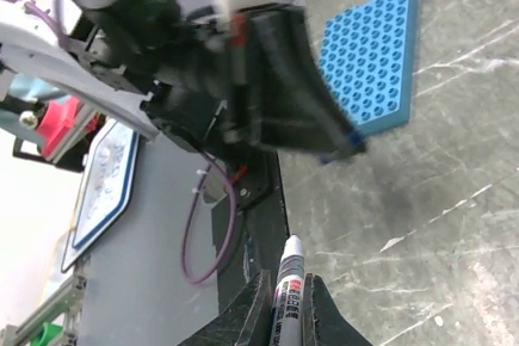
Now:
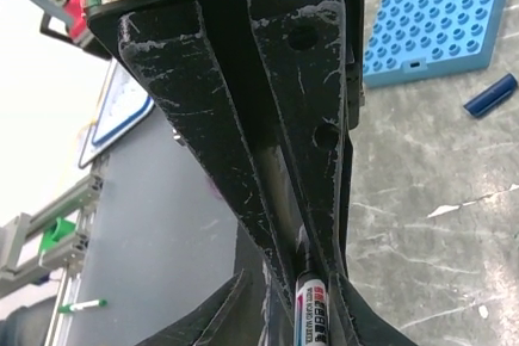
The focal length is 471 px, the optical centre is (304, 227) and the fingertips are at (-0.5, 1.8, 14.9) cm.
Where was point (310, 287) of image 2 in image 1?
[287, 281]
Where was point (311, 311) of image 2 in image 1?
[285, 297]
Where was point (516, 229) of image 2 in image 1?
[452, 246]
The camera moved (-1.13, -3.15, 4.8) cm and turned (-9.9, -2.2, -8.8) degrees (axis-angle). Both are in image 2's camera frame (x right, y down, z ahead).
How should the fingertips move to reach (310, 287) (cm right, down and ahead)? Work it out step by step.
Same point in image 1: (287, 281)
Lens distortion: small
Corrected for the turn = (287, 281) rotated by (9.9, 2.2, 8.8) degrees = (303, 198)
Disparity in y = 198 - 287 = -89 px
Pixels from centre = 198 - 227 = -29 px
Depth = (focal length · move down - pixels from centre · move ahead) / disparity = (471 · (-3.15) - (-29) · 4.8) / (-89) = (-1483.65 - (-139.2)) / (-89) = -1344.45 / (-89) = 15.1 cm
Right of the camera = (x - centre x) · depth / focal length = (310 - 304) · 15.1 / 471 = 0.2 cm
Down from the camera = (y - centre y) · depth / focal length = (287 - 227) · 15.1 / 471 = 1.9 cm
From the fingertips = (right, down, depth) - fingertips = (0.2, 1.9, 15.1) - (-0.5, 1.8, 14.9) = (0.7, 0.1, 0.2) cm
Between the fingers? yes
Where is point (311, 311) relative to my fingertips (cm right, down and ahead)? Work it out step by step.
Same point in image 1: (285, 297)
Lens distortion: small
Corrected for the turn = (285, 297) rotated by (9.9, 2.2, 8.8) degrees = (299, 213)
Disparity in y = 213 - 311 = -98 px
Pixels from centre = 213 - 227 = -14 px
Depth = (focal length · move down - pixels from centre · move ahead) / disparity = (471 · (-3.15) - (-14) · 4.8) / (-98) = (-1483.65 - (-67.2)) / (-98) = -1416.45 / (-98) = 14.5 cm
Right of the camera = (x - centre x) · depth / focal length = (311 - 304) · 14.5 / 471 = 0.2 cm
Down from the camera = (y - centre y) · depth / focal length = (311 - 227) · 14.5 / 471 = 2.6 cm
From the fingertips = (right, down, depth) - fingertips = (0.2, 2.6, 14.5) - (-0.5, 1.8, 14.9) = (0.7, 0.8, -0.4) cm
Between the fingers? yes
